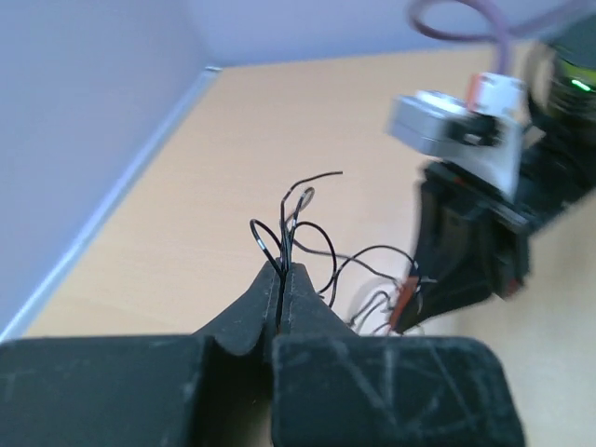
Prompt: Given the surface at (191, 40) and the surface at (509, 181), return the one closer to the camera.
1: the surface at (191, 40)
2: the surface at (509, 181)
Response: 2

Prompt: distance the surface at (223, 122) and the surface at (394, 25)
1: 81.2 cm
2: 37.6 cm
Response: 2

Prompt: Is the surface at (223, 122) nearer to the camera than the surface at (336, 292), or the other way round?
1: the surface at (336, 292)
2: the surface at (223, 122)
Response: 1

Prompt: closer one? the surface at (381, 73) / the surface at (241, 196)
1: the surface at (381, 73)
2: the surface at (241, 196)
Response: 2

Prompt: Report the point-to-point distance between the surface at (241, 196) and the surface at (509, 181).
1: 65.7 cm
2: 99.3 cm
3: 28.7 cm
4: 43.4 cm
Response: 4

Prompt: What distance is the surface at (394, 25) from the camera at?
1: 67.7 cm
2: 41.6 cm
3: 110.0 cm
4: 25.6 cm
Response: 1

